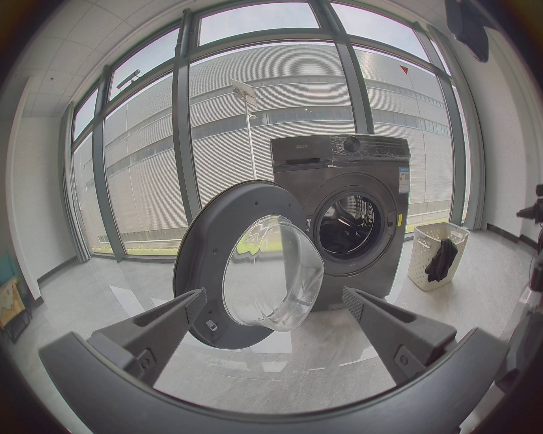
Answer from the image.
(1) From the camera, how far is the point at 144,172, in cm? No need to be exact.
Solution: 118 cm.
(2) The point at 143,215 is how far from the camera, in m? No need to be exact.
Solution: 1.32 m.
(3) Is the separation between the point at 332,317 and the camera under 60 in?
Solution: Yes.
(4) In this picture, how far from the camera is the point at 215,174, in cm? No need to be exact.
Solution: 119 cm.
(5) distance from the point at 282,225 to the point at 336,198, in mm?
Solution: 288 mm.
